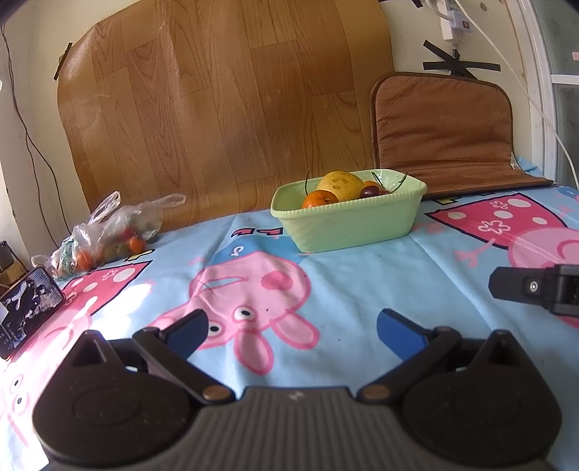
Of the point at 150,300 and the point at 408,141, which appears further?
the point at 408,141

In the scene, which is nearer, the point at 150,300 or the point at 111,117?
the point at 150,300

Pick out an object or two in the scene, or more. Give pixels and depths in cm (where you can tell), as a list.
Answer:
- cartoon-pig bedsheet [347,279]: 23.4 cm
- pale green dish [349,214]: 25.7 cm
- wood-pattern board [224,105]: 45.2 cm
- yellow pear [340,185]: 31.8 cm
- clear plastic bag [105,232]
- orange mandarin [318,199]: 26.7 cm

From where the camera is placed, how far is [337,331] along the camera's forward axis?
179mm

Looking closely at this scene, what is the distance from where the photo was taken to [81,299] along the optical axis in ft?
0.967

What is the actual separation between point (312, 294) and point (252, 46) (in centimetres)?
45.8

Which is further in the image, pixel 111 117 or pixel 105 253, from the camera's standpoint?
pixel 111 117

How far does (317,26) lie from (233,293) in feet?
1.579

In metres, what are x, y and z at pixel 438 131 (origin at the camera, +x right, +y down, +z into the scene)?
(0.291, -0.241, 0.461)

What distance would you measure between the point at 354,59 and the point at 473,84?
10.88 inches

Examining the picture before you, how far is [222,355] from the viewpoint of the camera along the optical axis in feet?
0.575

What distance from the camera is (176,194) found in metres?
0.500

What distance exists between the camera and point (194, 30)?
1.225ft

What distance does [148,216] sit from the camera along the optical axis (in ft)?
1.464

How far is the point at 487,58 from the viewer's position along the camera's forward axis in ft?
1.275

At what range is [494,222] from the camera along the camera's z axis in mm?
266

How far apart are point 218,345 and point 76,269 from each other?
40.1 centimetres

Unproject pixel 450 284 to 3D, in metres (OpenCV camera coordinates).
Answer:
(0.125, 0.029, 0.193)
